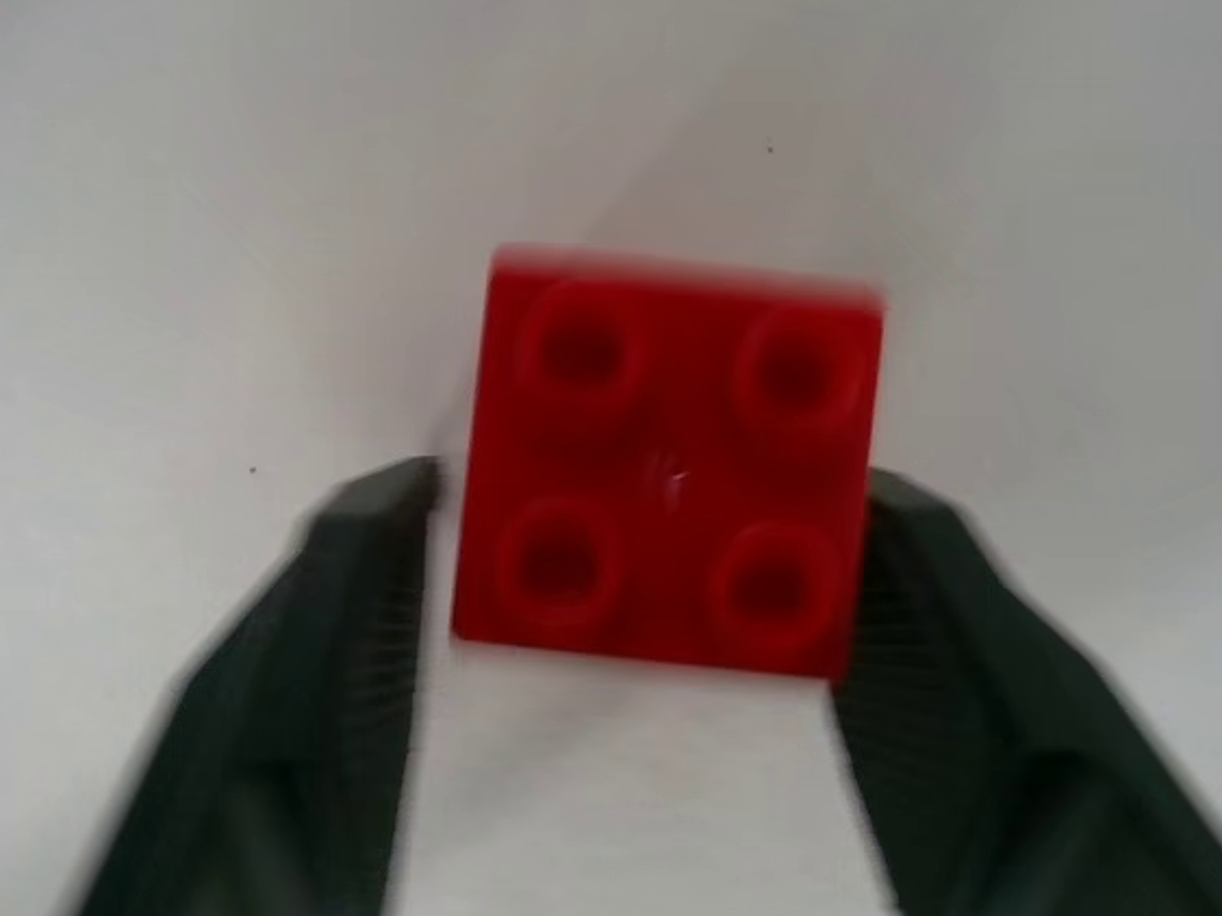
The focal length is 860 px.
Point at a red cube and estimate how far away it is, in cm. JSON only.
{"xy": [669, 435], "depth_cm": 7.4}
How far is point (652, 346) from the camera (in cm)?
7.4
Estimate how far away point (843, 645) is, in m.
0.076
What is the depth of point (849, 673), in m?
0.081
